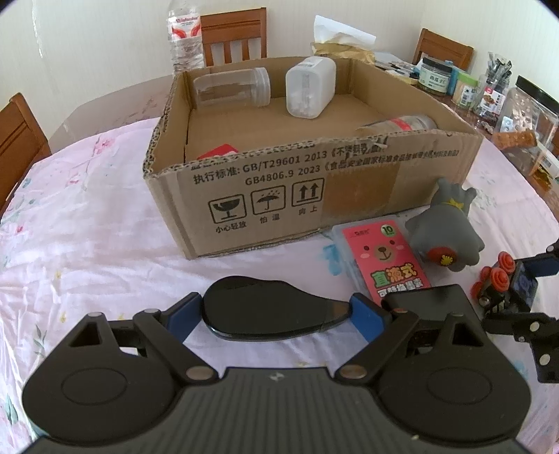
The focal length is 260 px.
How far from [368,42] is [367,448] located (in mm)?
564

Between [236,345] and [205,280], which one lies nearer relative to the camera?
[236,345]

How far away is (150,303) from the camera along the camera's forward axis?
0.502ft

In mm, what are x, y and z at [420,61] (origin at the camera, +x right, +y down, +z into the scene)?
(801, -965, 1046)

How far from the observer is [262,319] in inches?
5.19

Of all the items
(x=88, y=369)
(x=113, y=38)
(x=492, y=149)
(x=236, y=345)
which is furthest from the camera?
(x=113, y=38)

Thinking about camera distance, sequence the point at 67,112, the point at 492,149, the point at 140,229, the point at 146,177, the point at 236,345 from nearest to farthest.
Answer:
the point at 146,177, the point at 236,345, the point at 140,229, the point at 492,149, the point at 67,112

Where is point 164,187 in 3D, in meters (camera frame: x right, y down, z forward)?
(-0.056, -0.024, 0.120)

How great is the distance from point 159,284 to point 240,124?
7.78 inches

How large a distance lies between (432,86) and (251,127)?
0.441 metres

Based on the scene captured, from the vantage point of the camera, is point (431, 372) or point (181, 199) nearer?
point (431, 372)

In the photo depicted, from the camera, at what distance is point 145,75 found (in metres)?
0.940

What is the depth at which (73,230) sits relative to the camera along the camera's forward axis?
0.620ft

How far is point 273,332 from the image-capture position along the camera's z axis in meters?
0.127

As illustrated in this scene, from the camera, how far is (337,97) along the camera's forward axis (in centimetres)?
33.3

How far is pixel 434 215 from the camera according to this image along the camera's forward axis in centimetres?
15.2

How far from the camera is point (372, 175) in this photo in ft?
0.507

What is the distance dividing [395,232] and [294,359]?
113 millimetres

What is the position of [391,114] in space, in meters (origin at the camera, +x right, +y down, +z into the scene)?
(0.141, -0.147, 0.273)

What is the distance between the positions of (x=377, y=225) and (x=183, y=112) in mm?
227

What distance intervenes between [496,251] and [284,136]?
23.9 centimetres

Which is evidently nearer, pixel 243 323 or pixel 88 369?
pixel 88 369

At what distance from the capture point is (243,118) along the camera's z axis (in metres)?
0.283
